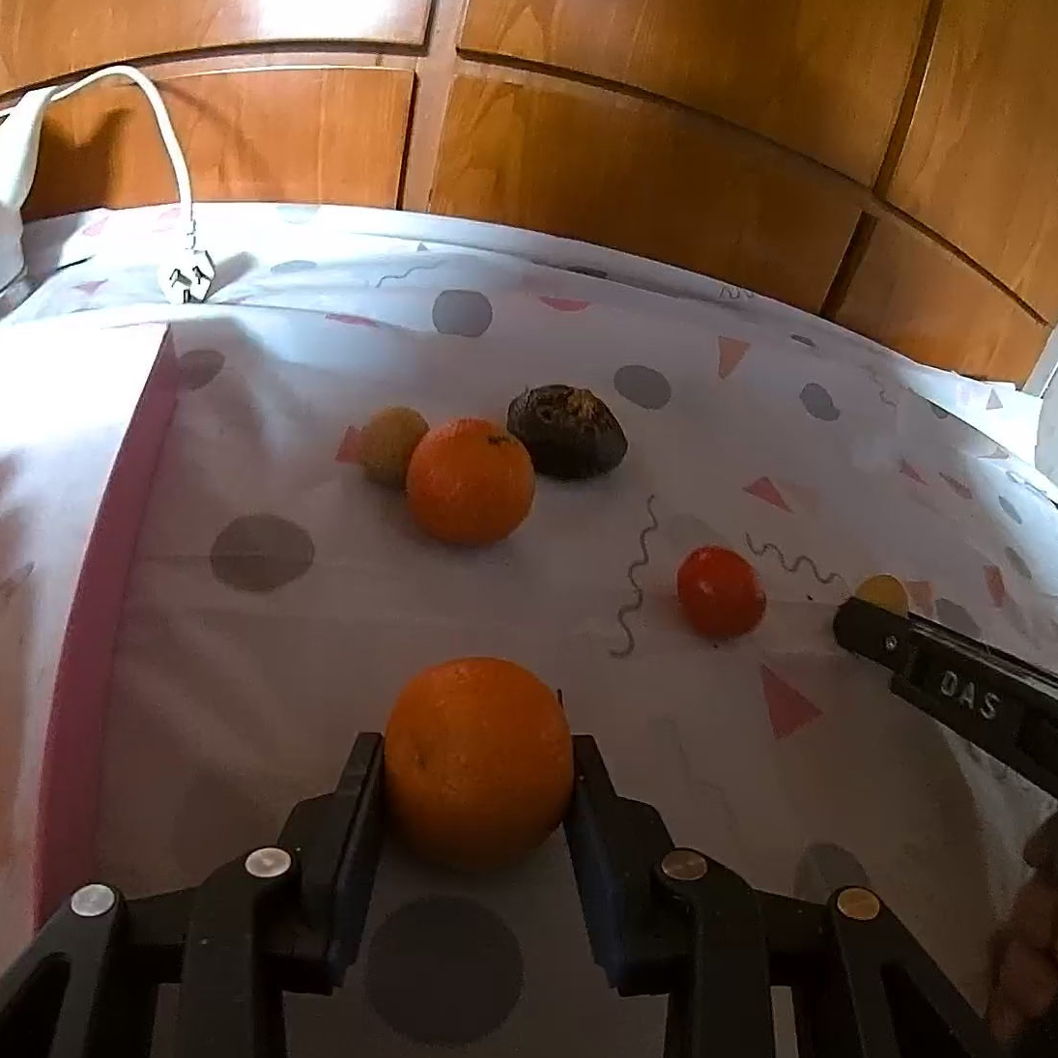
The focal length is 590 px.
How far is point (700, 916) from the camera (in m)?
0.065
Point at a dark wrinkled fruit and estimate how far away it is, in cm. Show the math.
Position in the image: (567, 430)
Opposite edges: (537, 386), (597, 476)
Size in the image = sqrt((597 - 537)**2 + (476 - 386)**2) = 108 px
Actual size ~ 4.2 cm
Distance = focal length * actual size / size in the image = 590 * 4.2 / 108 = 22.9 cm
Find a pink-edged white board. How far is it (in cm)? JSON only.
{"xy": [92, 616], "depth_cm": 11.4}
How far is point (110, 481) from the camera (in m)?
0.129
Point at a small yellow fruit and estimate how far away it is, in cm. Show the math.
Position in the image: (393, 443)
Opposite edges: (371, 480), (405, 405)
Size in the image = sqrt((405 - 371)**2 + (480 - 405)**2) = 82 px
Actual size ~ 2.8 cm
Distance = focal length * actual size / size in the image = 590 * 2.8 / 82 = 20.1 cm
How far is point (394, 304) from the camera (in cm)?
27.7
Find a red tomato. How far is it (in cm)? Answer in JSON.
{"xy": [720, 589], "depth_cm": 16.9}
